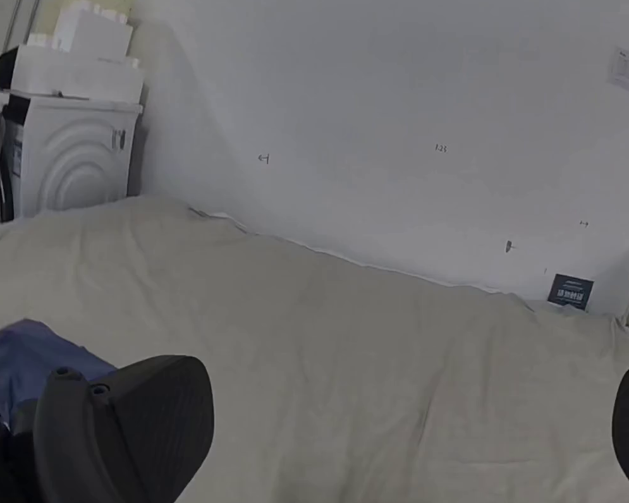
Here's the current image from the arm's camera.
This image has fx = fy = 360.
**Next: depth of the point at (597, 97) minus depth of the point at (408, 470). In cm, please.**
47

**The point at (241, 75) is how far from the point at (408, 470) (cm)?**
139

**How far is the point at (248, 48) from where the picture was taken (cm)?**
128

